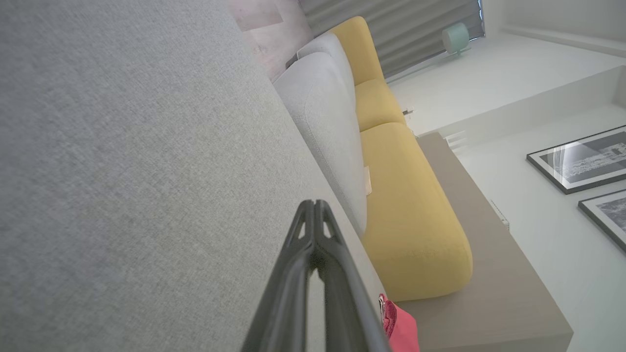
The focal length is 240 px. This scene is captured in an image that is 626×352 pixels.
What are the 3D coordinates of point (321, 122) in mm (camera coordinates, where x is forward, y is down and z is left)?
(700, -187, -24)

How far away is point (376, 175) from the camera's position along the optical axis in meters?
1.242

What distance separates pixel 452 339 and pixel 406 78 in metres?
3.115

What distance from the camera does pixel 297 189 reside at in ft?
1.066

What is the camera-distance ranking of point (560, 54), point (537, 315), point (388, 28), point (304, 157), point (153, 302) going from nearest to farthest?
point (153, 302) → point (304, 157) → point (537, 315) → point (560, 54) → point (388, 28)

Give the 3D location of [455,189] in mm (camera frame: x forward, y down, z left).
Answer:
(1343, 20, -809)

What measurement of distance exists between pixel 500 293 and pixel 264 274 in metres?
1.016

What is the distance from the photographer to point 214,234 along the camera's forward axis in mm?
182

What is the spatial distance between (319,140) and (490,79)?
2286 mm

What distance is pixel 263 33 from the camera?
1488 millimetres

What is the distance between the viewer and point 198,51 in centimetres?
22.8

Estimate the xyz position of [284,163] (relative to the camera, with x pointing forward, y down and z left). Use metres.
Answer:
(0.317, -0.031, 0.038)

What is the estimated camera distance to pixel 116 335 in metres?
0.115

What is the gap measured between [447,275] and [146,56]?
99.9cm

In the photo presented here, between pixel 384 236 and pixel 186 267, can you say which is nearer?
pixel 186 267

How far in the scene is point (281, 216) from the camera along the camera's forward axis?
0.268 meters

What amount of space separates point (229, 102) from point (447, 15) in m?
3.876

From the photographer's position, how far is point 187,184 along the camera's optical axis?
0.565 ft

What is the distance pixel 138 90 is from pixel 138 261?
0.113 metres

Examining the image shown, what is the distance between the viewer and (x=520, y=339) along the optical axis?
2.341 ft

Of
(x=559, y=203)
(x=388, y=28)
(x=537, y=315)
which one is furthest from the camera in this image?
(x=388, y=28)

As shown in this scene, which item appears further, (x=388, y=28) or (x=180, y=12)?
(x=388, y=28)

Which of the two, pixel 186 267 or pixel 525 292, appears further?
pixel 525 292
